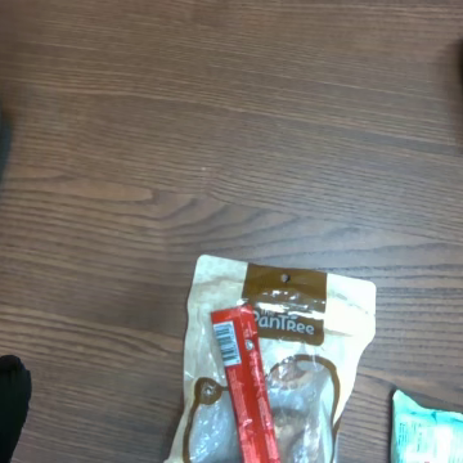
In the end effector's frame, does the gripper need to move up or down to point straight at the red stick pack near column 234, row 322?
down
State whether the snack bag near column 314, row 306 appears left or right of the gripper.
right
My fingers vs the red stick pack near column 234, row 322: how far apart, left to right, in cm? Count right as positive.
-0.7
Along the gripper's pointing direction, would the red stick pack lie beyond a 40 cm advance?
No
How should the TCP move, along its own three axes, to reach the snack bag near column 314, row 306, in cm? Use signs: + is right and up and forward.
[5.8, -13.2, 21.0]
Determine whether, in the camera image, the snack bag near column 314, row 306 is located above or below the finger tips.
Above
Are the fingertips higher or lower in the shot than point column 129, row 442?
Higher
